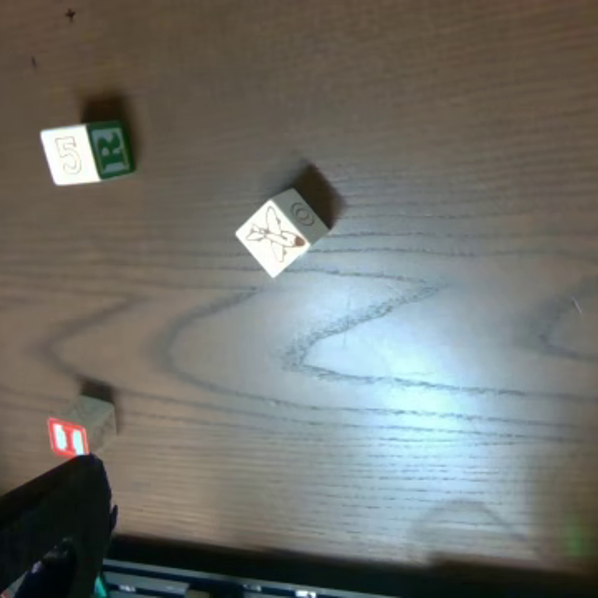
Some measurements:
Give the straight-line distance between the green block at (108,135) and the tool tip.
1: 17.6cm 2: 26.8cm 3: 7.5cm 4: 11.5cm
2: 26.8cm
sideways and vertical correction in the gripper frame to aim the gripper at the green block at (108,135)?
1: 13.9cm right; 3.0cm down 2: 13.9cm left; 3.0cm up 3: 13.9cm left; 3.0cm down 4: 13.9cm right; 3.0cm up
2: 13.9cm left; 3.0cm up
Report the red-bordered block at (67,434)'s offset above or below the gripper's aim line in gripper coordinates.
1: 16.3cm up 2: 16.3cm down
2: 16.3cm down
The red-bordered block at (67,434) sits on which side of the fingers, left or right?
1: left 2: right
1: left
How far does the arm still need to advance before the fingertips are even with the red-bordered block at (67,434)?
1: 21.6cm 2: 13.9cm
1: 21.6cm
